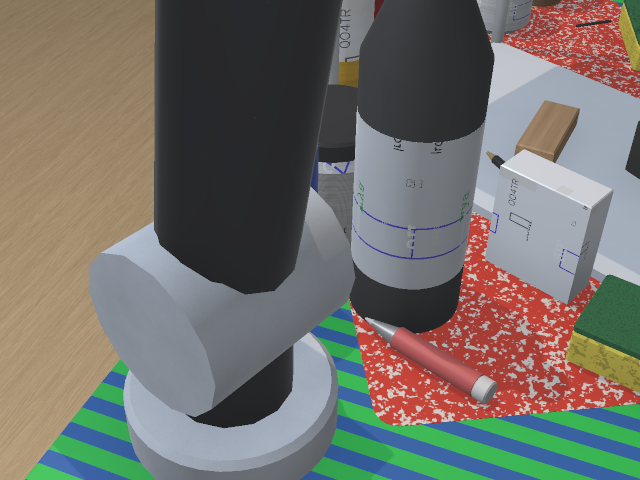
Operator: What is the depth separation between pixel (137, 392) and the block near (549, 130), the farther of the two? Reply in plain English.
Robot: The distance from the camera to the block near (549, 130) exceeds that to pixel (137, 392) by 0.239 m.
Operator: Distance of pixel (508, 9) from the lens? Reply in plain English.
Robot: From where the picture was taken, pixel (508, 9) is about 0.912 m away.
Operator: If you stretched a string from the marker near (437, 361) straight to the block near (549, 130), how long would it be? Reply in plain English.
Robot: A straight line from the marker near (437, 361) to the block near (549, 130) would be 0.279 m long.
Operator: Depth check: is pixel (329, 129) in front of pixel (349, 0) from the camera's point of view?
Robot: yes
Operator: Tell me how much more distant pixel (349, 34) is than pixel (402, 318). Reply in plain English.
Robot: From the camera, pixel (349, 34) is more distant than pixel (402, 318) by 0.205 m.
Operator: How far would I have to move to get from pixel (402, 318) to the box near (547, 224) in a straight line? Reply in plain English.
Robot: Taking depth into account, pixel (402, 318) and the box near (547, 224) are 0.116 m apart.
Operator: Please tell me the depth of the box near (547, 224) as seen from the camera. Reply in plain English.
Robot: The z-distance from the camera to the box near (547, 224) is 0.587 m.
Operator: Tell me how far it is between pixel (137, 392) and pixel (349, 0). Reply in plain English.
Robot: distance from pixel (137, 392) to pixel (349, 0) is roughly 0.415 m
